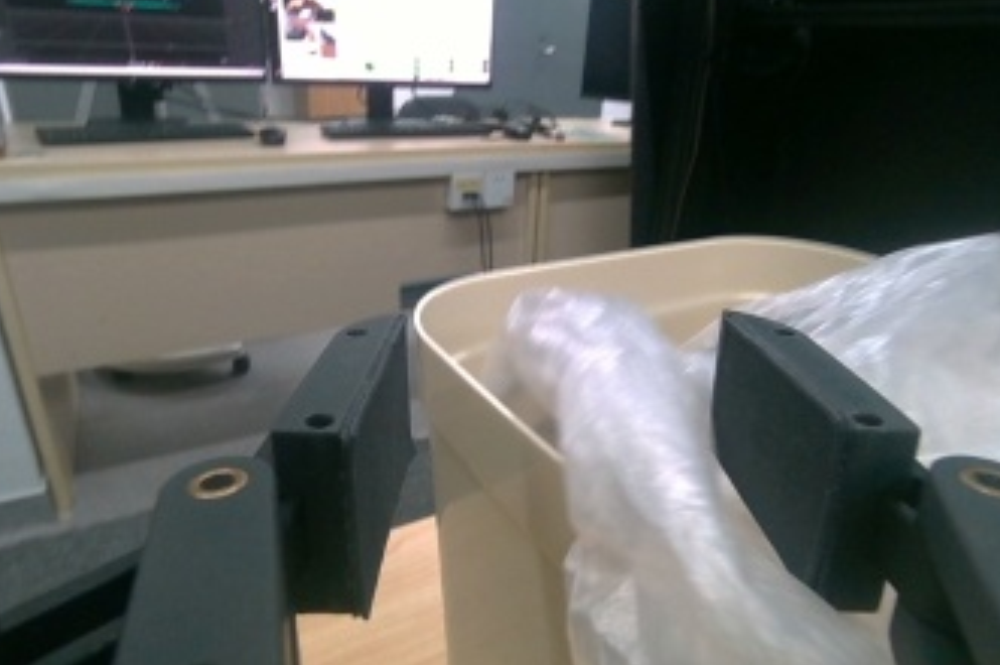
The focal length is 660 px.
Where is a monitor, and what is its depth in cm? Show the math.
Pixel: (382, 28)
Edges: (276, 42), (490, 42)
Size in the image = 490 - 276 = 214 px
True size ≈ 57.1 cm
Distance = focal length × true size / size in the image = 660 × 57.1 / 214 = 176.1 cm
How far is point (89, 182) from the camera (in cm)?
118.0
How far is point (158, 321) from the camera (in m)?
1.36
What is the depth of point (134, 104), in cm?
158.7
